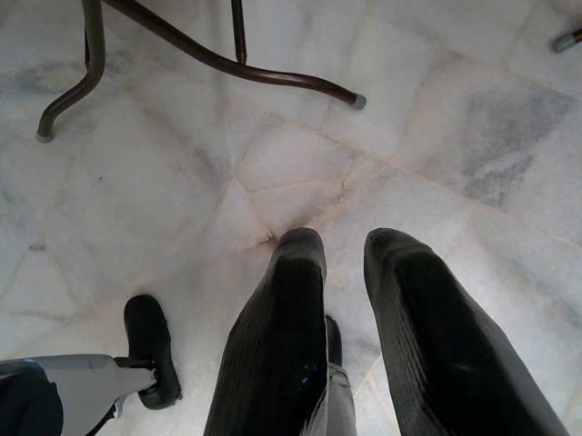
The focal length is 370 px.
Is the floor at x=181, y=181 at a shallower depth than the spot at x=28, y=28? yep
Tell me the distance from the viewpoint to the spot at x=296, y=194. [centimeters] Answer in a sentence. From the lens, the spot at x=296, y=194 is about 68 cm away.
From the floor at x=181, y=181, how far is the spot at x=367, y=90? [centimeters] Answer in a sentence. The Euclidean distance from the floor at x=181, y=181 to the spot at x=367, y=90 measures 40 cm.
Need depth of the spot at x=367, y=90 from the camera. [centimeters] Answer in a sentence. Seen from the camera, the spot at x=367, y=90 lies at a depth of 70 cm.
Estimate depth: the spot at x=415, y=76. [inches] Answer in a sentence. Seen from the camera, the spot at x=415, y=76 lies at a depth of 28 in.
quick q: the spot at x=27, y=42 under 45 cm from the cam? nope
